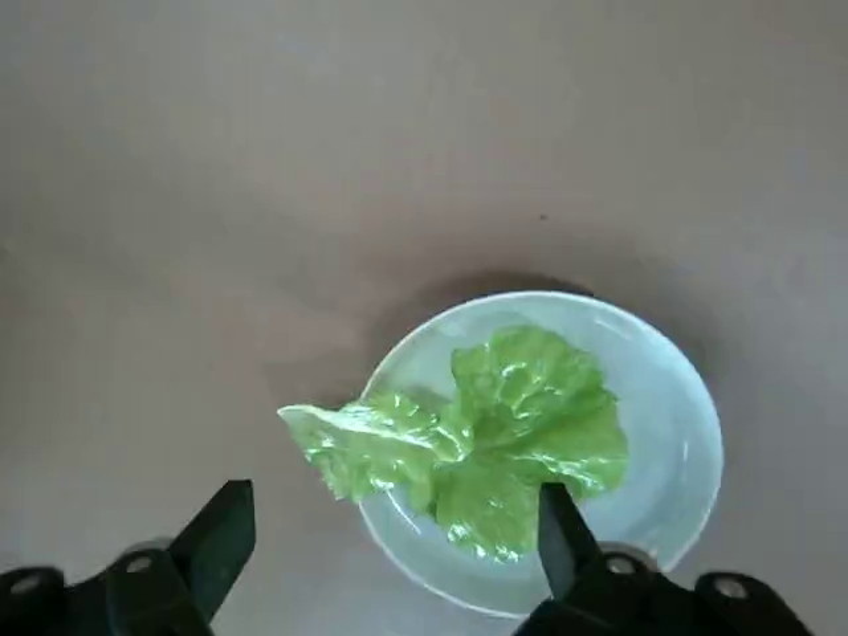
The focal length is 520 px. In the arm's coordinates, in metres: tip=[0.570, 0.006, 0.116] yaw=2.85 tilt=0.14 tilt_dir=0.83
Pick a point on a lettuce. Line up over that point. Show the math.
Lettuce: at (490, 429)
Going straight down, the gripper lands at: (426, 373)
Gap right in the image ≈ 0.033 m
Gap up in the image ≈ -0.029 m
Image right, in the arm's axes = (cos(yaw), sin(yaw)) = (cos(2.85), sin(2.85)) = (-0.958, 0.287)
Image up, in the arm's axes = (-sin(yaw), cos(yaw)) = (-0.287, -0.958)
Move = gap right × image right + gap up × image up = 0.033 × (-0.958, 0.287) + (-0.029) × (-0.287, -0.958) = (-0.023, 0.037) m
Target = tip + move = (0.570, 0.006) + (-0.023, 0.037) = (0.547, 0.043) m
Distance to move = √((-0.023)² + 0.037²) = 0.044 m
Already lined up (within 0.02 m)? 0.044 ≥ 0.02, so no
